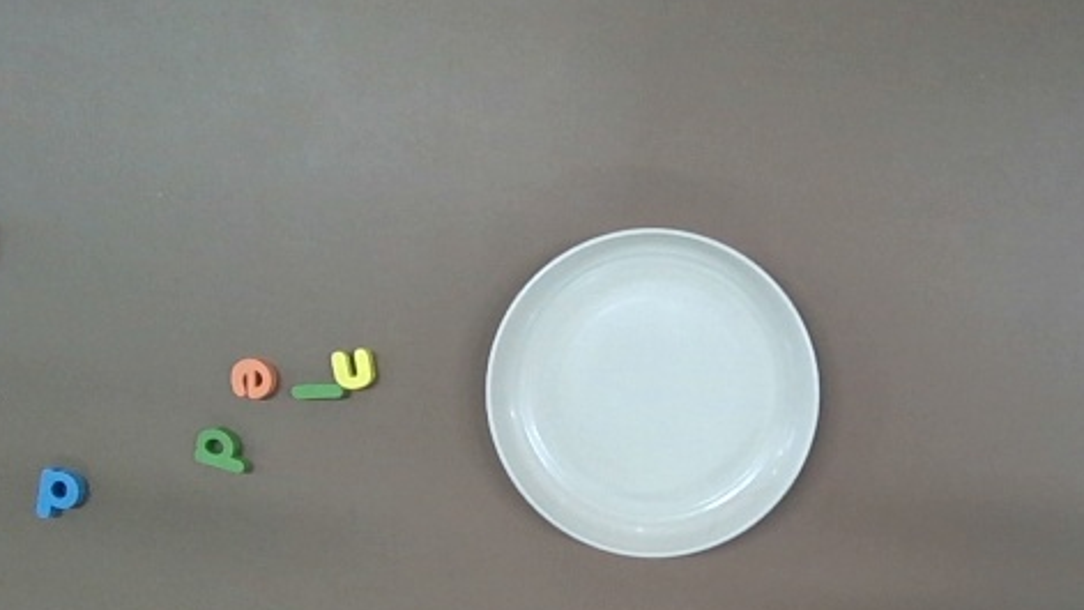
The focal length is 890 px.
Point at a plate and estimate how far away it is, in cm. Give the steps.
Location: (654, 380)
Edges: (486, 392), (818, 392)
Size in pixels = 818 − 486 = 332 px
True size ≈ 19.9 cm
Depth = focal length × true size / size in pixels = 890 × 19.9 / 332 = 53.3 cm
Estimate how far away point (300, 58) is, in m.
0.526
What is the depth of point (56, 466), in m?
0.573
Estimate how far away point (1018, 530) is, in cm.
56.8
